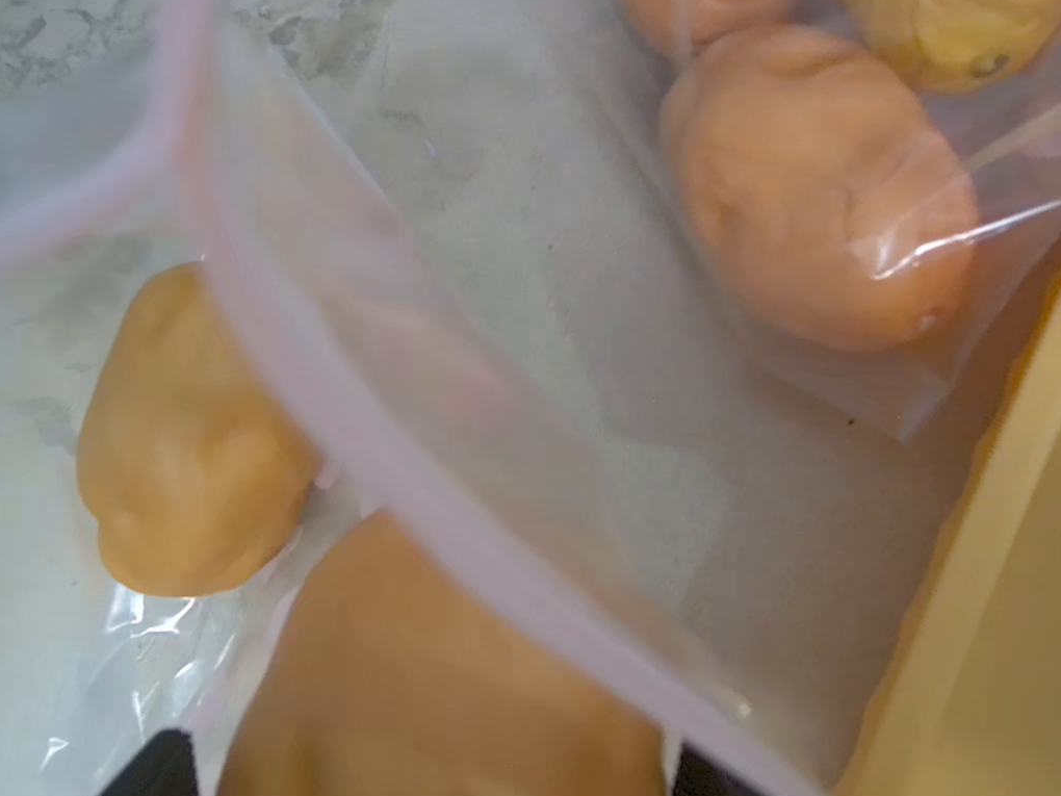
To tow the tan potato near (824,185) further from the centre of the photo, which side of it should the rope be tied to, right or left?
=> Right
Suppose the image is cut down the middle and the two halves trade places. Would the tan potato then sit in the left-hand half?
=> Yes
